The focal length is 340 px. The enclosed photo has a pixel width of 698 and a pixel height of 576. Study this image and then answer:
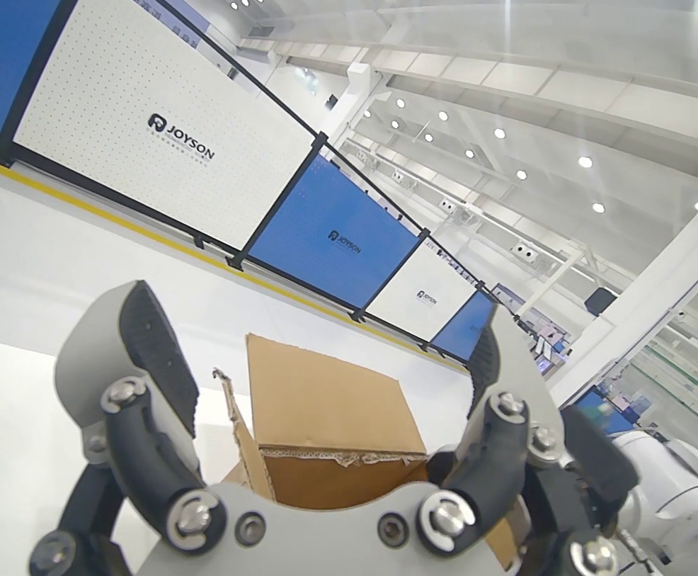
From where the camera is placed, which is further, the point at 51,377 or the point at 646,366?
the point at 646,366

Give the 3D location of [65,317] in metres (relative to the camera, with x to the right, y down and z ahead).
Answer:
(-1.045, 0.107, 1.138)

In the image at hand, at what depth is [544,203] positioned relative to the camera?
875.3cm

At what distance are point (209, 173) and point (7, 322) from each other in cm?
143.9

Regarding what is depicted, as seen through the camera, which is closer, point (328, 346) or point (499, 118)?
point (328, 346)

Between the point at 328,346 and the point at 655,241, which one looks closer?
the point at 328,346

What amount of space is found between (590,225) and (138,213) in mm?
9311

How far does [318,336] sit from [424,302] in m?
1.705

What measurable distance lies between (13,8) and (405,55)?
9.397 meters

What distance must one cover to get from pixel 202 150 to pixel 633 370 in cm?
946.2

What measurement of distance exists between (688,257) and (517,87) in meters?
4.520

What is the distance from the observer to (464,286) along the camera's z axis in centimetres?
403.8

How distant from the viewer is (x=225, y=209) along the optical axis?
2.291 meters

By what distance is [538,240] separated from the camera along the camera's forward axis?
28.390 feet

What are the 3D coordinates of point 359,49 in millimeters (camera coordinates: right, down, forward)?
(300, -6510, 9151)

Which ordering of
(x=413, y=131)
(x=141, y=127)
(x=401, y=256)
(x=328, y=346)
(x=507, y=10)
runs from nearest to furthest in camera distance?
(x=141, y=127), (x=328, y=346), (x=401, y=256), (x=507, y=10), (x=413, y=131)

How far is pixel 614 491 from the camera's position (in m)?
0.249

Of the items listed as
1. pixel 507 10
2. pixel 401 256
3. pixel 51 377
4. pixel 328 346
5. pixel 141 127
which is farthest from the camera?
pixel 507 10

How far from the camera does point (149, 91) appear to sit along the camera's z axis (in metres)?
1.714

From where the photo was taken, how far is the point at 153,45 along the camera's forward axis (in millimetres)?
1607

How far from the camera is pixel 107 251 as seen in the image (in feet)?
5.238

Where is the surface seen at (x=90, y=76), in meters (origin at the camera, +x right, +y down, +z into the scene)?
(-1.308, -1.080, 1.557)

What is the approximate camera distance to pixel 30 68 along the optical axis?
1.422 metres
